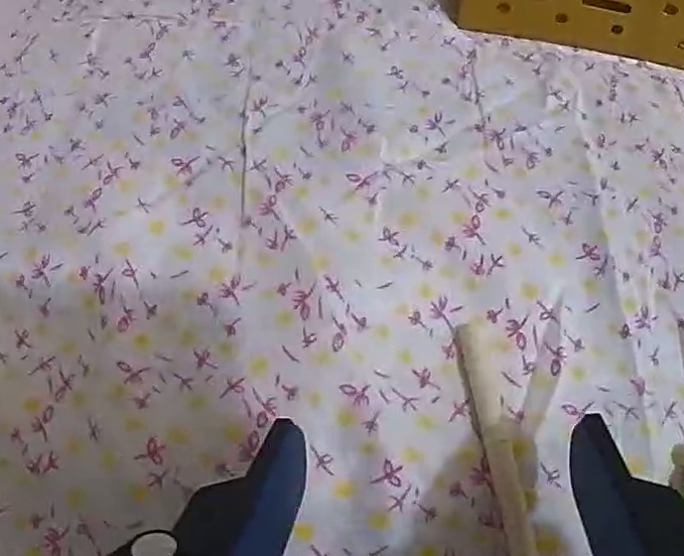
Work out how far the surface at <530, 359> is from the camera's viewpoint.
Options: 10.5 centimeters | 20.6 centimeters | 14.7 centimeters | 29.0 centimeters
14.7 centimeters
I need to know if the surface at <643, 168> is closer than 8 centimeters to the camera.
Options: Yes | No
No
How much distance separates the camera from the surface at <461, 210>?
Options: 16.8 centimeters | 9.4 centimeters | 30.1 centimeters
16.8 centimeters
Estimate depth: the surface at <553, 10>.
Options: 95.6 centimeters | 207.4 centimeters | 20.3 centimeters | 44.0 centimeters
20.3 centimeters
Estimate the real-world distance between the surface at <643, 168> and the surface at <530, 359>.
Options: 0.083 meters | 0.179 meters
0.083 meters
